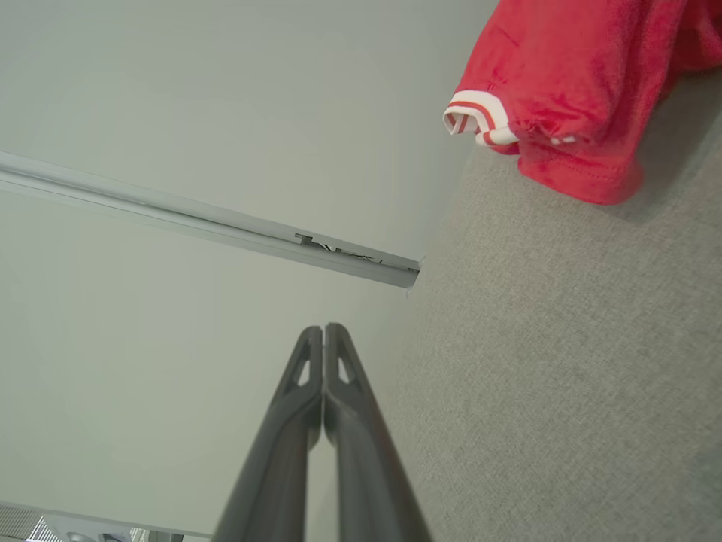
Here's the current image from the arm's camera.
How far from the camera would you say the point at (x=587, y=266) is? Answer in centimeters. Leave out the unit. 20.5
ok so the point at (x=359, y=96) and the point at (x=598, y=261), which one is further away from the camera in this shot point at (x=359, y=96)
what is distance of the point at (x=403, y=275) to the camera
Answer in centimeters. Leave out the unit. 80.2
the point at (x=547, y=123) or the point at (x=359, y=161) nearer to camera point at (x=547, y=123)
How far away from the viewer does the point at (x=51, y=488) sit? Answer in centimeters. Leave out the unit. 86.7
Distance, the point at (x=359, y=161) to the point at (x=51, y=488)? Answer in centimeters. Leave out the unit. 118.0
